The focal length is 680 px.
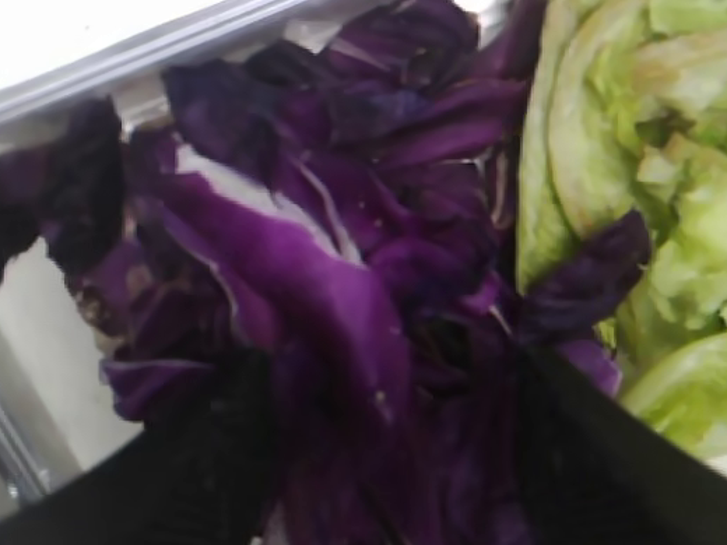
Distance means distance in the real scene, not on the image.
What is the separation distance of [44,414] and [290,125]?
8.6cm

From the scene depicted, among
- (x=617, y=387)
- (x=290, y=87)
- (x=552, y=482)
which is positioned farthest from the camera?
(x=617, y=387)

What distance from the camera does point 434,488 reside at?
0.135 metres

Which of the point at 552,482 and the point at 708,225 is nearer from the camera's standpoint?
the point at 552,482

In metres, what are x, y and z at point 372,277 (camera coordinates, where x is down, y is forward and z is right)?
(0.001, 0.124, 0.002)

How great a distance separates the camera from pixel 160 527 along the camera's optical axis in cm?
7.0

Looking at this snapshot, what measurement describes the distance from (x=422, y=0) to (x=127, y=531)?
10.4 centimetres

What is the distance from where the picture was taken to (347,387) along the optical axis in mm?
125

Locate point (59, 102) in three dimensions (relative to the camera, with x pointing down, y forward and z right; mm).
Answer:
(-25, 103, -45)

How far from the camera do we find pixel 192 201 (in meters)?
0.117

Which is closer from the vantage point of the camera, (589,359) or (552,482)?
(552,482)

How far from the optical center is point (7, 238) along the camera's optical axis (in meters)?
0.118

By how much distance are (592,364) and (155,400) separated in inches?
3.40

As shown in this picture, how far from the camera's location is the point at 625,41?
0.131m

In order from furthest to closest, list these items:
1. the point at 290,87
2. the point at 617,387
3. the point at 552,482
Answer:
the point at 617,387
the point at 290,87
the point at 552,482

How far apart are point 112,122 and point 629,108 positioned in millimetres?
95

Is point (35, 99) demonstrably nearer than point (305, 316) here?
Yes

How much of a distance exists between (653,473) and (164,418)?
0.200 ft

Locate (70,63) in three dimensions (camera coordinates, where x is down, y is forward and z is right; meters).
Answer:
(-0.031, 0.103, -0.043)

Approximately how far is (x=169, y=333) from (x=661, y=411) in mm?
103

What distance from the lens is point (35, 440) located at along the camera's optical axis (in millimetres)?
155

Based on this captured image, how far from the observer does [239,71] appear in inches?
4.58

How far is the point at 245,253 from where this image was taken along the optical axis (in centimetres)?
12.1
